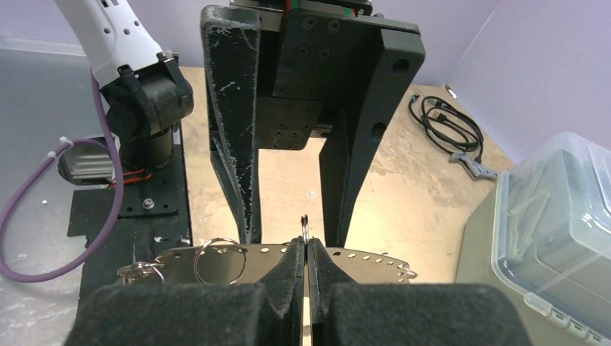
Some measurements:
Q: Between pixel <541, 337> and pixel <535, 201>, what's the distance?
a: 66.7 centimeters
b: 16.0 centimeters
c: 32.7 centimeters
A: b
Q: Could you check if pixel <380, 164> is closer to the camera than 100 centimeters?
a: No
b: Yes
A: b
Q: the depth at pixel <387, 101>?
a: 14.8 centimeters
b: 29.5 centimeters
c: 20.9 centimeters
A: a
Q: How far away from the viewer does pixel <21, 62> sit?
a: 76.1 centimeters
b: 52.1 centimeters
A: b
